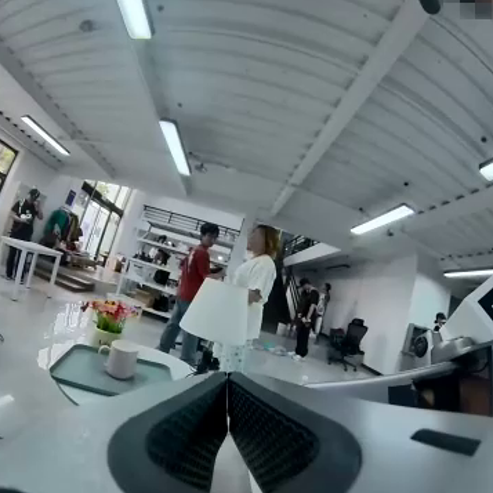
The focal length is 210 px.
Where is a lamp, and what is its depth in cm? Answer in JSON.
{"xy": [217, 311], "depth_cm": 59.0}
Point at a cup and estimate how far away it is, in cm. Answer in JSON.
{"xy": [122, 352], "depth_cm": 51.6}
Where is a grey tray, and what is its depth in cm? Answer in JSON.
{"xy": [79, 368], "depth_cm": 48.7}
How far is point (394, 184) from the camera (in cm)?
220.2
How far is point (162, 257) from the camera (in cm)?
400.6
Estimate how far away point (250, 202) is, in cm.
431.3
